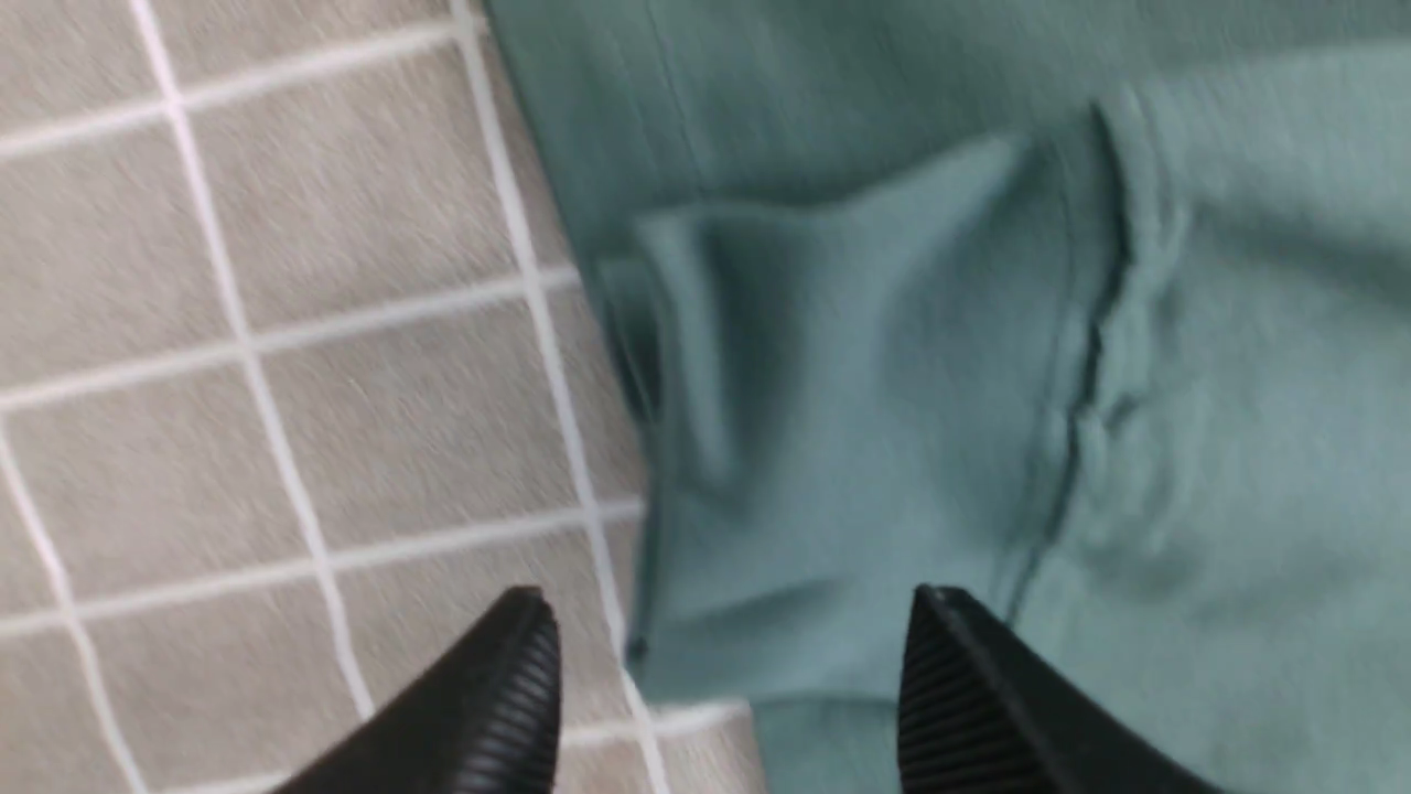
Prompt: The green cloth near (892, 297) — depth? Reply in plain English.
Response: It's about 143mm away.

